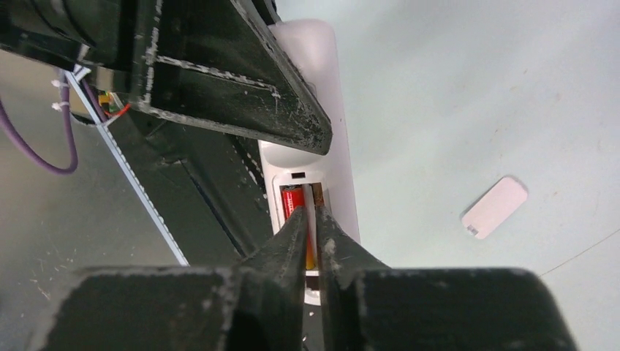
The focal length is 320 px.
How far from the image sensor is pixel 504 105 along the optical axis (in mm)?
285

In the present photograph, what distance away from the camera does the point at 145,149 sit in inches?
14.10

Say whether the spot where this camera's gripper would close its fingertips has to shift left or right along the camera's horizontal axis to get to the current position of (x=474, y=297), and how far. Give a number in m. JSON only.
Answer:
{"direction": "right", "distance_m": 0.017}

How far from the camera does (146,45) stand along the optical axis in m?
0.123

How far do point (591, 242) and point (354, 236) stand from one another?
0.828 ft

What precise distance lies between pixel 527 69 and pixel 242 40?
27.3 cm

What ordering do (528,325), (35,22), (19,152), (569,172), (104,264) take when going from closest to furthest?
1. (528,325)
2. (35,22)
3. (569,172)
4. (104,264)
5. (19,152)

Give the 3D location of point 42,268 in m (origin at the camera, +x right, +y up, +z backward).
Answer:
(-0.341, -0.116, -0.392)

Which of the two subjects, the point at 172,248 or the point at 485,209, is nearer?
the point at 485,209

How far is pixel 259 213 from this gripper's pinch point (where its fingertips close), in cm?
19.2

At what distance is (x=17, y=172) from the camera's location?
0.400m

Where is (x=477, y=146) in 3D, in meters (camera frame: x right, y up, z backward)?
(0.152, 0.028, -0.290)

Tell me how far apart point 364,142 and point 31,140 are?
16.42 inches

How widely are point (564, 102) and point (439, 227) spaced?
0.155 metres

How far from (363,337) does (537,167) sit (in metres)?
0.318

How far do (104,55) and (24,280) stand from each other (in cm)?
43.1

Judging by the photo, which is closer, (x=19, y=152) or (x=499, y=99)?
(x=499, y=99)

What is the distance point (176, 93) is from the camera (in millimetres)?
136

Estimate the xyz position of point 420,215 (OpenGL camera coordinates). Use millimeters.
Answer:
(103, -37, -300)

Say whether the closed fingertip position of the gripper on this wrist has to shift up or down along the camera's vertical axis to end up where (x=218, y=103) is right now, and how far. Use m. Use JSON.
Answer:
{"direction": "up", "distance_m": 0.049}

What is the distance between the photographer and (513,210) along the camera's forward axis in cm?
28.3

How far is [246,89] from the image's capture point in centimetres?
13.4

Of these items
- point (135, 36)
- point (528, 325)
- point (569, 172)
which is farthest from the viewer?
point (569, 172)

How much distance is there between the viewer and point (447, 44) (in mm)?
295

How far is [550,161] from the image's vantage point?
10.92 inches

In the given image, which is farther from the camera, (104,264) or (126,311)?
(104,264)

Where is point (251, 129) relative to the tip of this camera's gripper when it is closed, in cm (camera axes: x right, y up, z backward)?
(-2.6, 3.7, 1.5)
